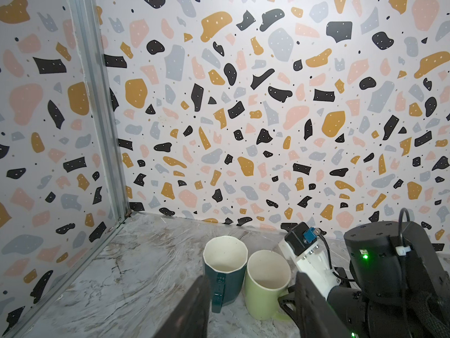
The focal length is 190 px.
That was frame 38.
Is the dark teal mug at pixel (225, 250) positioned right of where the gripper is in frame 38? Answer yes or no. no
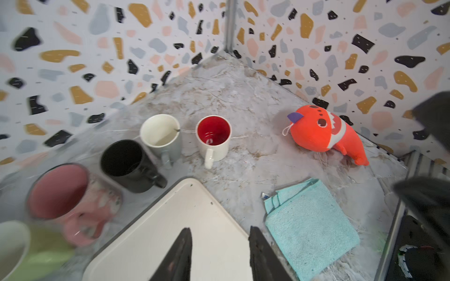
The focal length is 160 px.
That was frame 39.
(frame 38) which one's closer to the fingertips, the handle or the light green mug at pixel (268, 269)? the handle
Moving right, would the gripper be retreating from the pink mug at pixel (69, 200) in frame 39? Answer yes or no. yes
